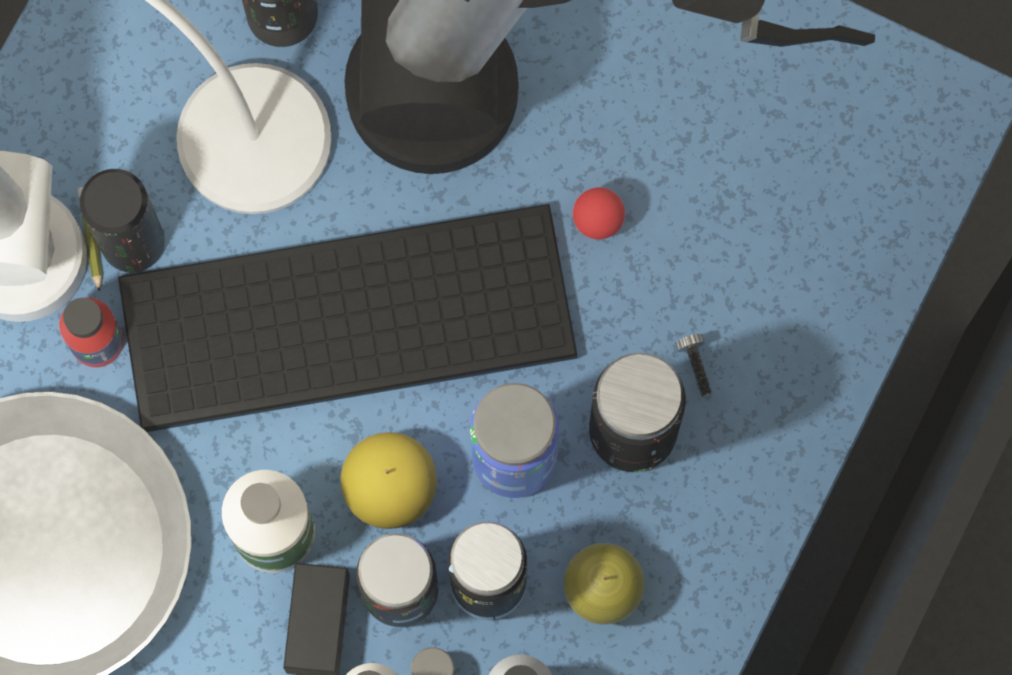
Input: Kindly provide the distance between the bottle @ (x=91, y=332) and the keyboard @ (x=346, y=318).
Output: About 0.21 meters.
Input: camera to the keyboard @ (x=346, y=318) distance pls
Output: About 2.54 meters.
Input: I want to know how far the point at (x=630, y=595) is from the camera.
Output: About 2.46 meters.
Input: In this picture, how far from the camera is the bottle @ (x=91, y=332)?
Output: About 2.46 meters.
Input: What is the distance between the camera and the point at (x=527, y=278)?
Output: About 2.55 meters.
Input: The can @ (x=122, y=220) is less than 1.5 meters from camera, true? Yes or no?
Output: No.
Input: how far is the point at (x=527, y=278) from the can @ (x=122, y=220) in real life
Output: About 0.34 meters.
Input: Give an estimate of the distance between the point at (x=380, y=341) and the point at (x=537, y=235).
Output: About 0.16 meters.
